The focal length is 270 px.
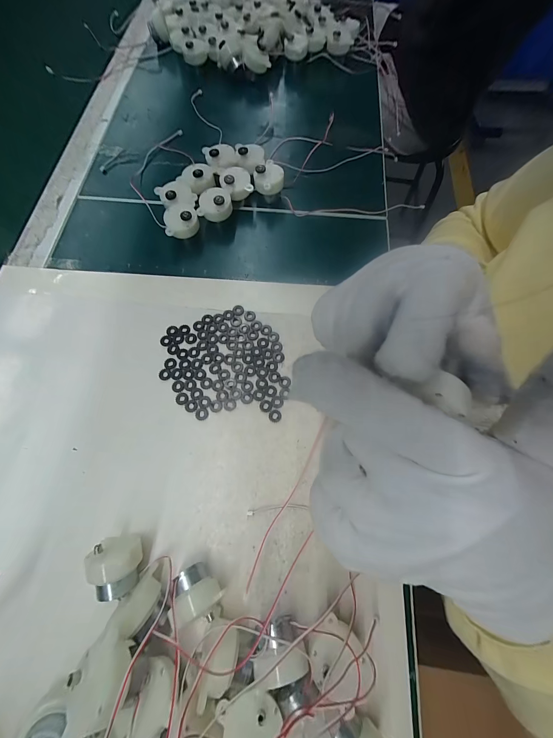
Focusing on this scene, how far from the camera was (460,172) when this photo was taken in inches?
54.11

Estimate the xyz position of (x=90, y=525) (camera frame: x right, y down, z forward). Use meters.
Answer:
(-0.137, 0.115, 0.202)

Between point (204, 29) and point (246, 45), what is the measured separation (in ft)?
0.217

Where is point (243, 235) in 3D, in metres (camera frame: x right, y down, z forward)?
(-0.036, -0.143, 0.296)

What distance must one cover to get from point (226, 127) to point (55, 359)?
1.077 ft

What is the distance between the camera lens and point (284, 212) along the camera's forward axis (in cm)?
30.5

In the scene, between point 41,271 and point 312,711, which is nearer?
point 312,711

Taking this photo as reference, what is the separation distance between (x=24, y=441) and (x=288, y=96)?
50.2cm

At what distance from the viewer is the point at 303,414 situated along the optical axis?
8.98 inches

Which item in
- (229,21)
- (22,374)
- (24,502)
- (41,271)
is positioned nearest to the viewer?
(24,502)

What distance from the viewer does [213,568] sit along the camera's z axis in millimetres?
192

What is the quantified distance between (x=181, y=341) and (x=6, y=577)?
0.207 m

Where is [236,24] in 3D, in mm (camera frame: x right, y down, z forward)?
(-53, -463, 368)

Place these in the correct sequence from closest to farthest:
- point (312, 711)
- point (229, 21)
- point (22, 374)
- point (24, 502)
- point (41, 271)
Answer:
point (312, 711)
point (24, 502)
point (22, 374)
point (41, 271)
point (229, 21)

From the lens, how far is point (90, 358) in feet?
0.803

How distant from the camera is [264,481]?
21.4cm

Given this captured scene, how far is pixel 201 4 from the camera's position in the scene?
0.375 metres

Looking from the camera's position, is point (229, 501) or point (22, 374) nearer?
point (229, 501)

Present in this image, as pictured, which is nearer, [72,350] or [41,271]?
[72,350]

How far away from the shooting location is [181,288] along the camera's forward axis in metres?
0.270

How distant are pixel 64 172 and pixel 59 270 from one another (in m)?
0.140

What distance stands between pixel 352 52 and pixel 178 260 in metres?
0.403

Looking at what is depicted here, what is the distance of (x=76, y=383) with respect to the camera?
0.784ft
